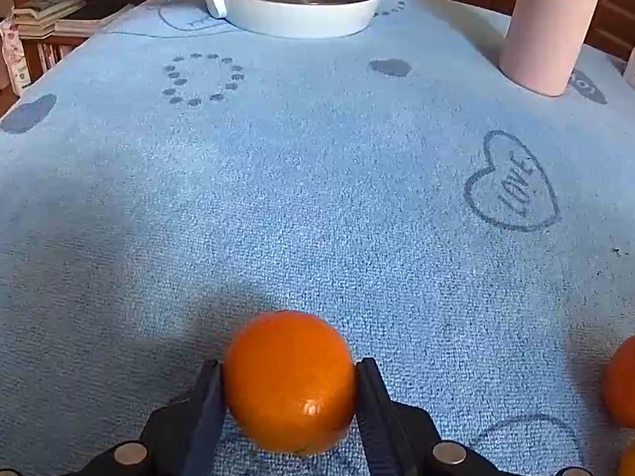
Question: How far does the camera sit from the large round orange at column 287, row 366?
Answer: 10.5 centimetres

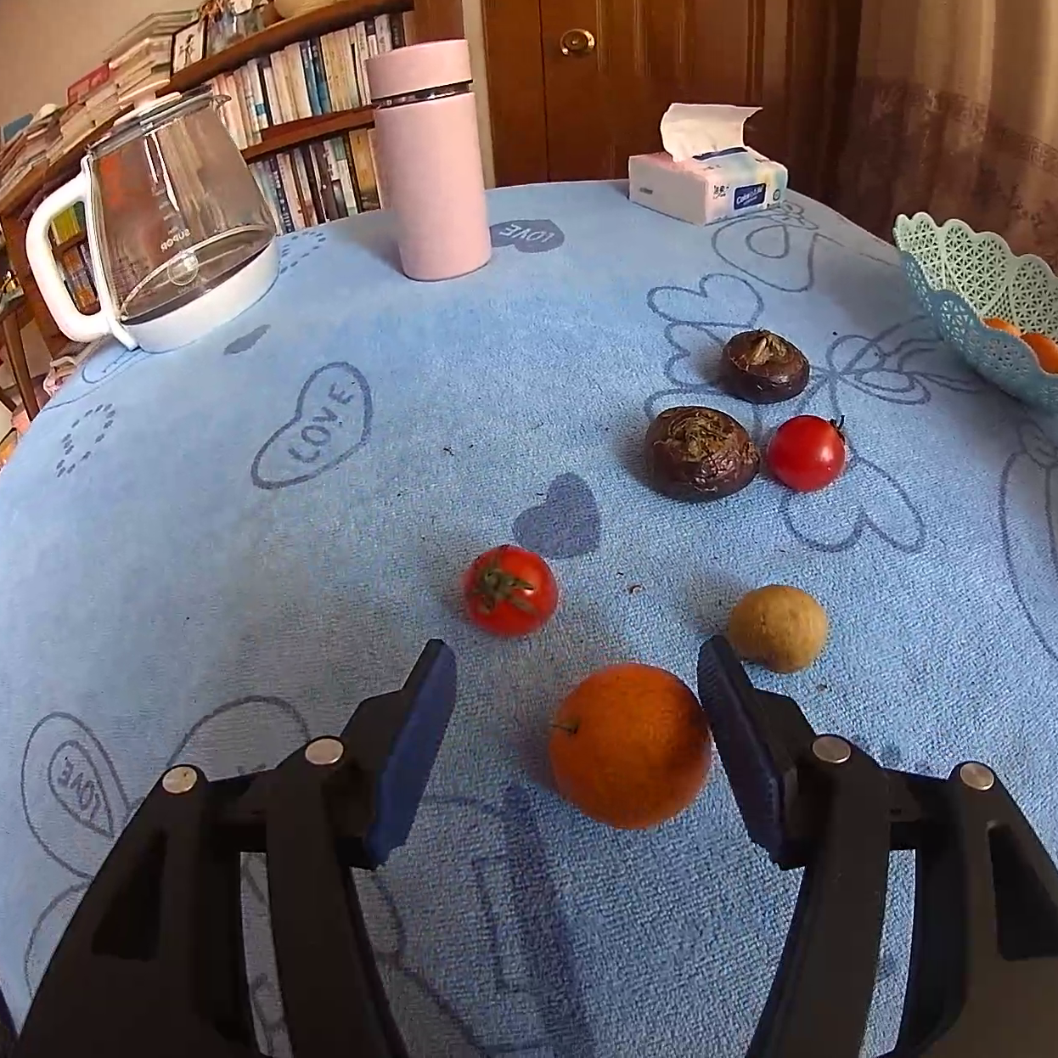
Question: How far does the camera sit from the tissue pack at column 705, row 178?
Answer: 34.5 centimetres

